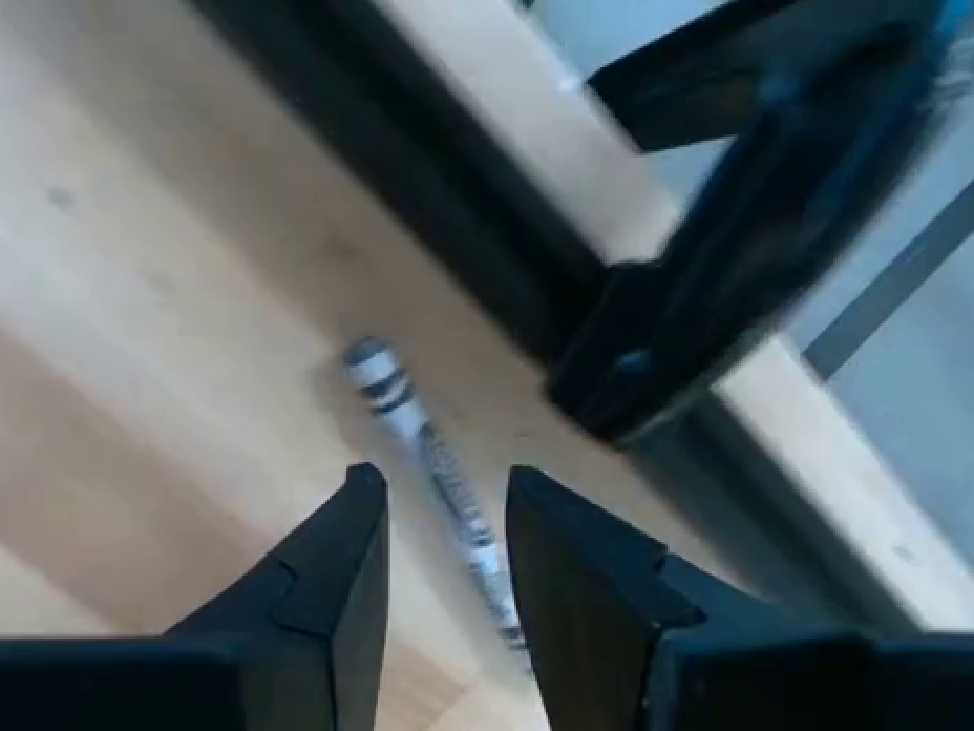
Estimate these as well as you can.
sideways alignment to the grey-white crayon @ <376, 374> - 1.4cm left
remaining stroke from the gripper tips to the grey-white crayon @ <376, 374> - 2.9cm
